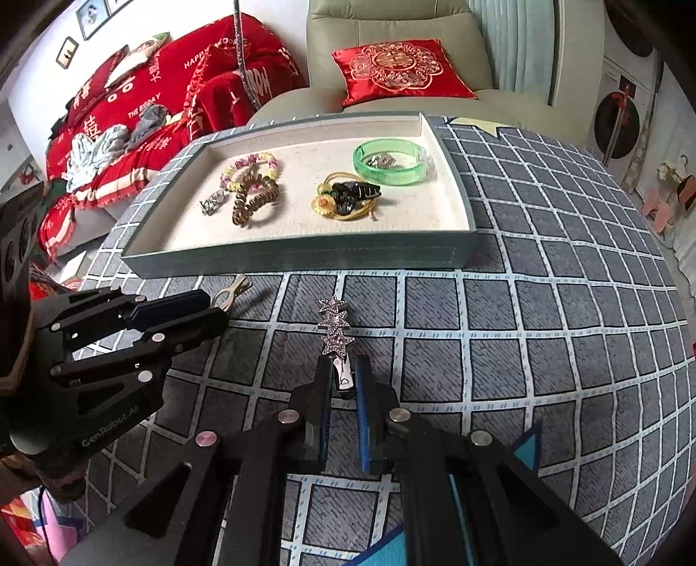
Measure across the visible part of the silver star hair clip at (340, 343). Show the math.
Physical size ≈ 1.5 cm
Endpoints: (324, 346), (351, 342)
Size in the image = sqrt((351 - 324)^2 + (346 - 342)^2) = 27 px
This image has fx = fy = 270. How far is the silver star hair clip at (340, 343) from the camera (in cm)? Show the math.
Distance = focal length * physical size / size in the image = 270 * 1.5 / 27 = 15.0 cm
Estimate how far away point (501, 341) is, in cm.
13.8
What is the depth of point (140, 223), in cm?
20.9
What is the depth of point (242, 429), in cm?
13.2
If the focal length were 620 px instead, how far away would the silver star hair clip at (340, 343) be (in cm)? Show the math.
Distance = focal length * physical size / size in the image = 620 * 1.5 / 27 = 34.4 cm
